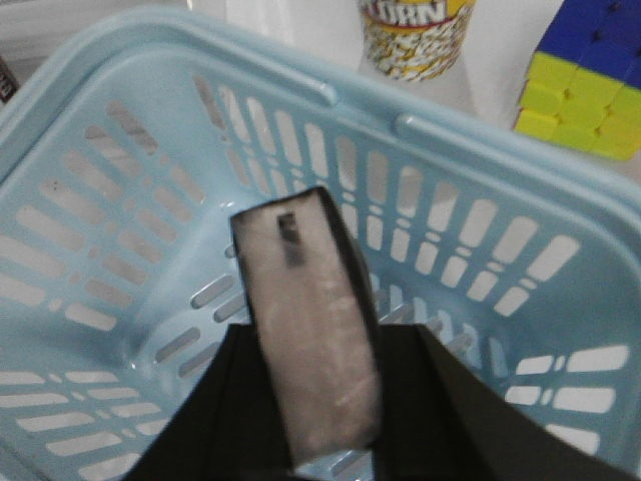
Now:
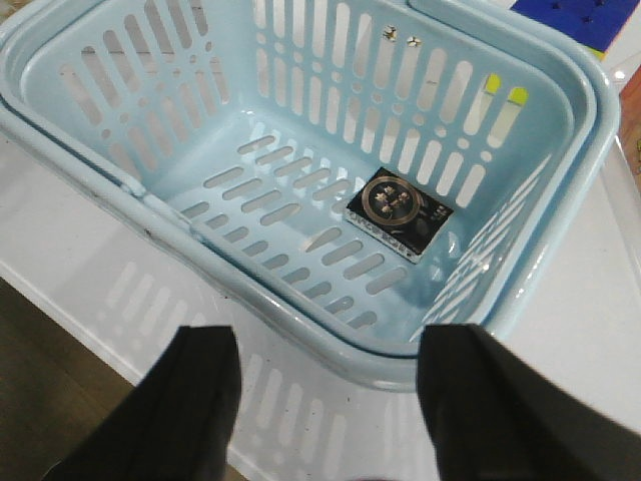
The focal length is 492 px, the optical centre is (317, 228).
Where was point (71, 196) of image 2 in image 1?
hidden
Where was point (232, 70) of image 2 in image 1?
[201, 170]
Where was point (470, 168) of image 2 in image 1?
[508, 288]
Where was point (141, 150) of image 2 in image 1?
[107, 296]
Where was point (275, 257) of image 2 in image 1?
hidden
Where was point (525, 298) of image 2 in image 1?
out of view
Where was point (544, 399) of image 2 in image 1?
on the gripper
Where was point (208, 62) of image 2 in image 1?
[168, 175]
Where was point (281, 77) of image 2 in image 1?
[259, 173]
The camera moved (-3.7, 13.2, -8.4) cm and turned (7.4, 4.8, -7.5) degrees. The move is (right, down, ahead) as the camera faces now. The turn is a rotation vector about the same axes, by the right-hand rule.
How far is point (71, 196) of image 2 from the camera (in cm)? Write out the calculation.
In image 1: hidden, so can't triangulate
Estimated depth ≈ 44.8 cm
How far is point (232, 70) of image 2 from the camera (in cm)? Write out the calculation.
In image 1: (201, 170)
Lens distortion: small
Without the rotation = (201, 170) rotated by (-7.4, -4.8, 7.5) degrees = (162, 216)
Disparity in y = 216 - 70 = 146 px
Pixels from centre = 216 - 228 = -12 px
Depth = (focal length × move down - pixels from centre × move ahead) / disparity = (492 × 13.2 - (-12) × (-8.4)) / 146 = (6494.4 - 100.8) / 146 = 6393.6 / 146 = 43.8 cm
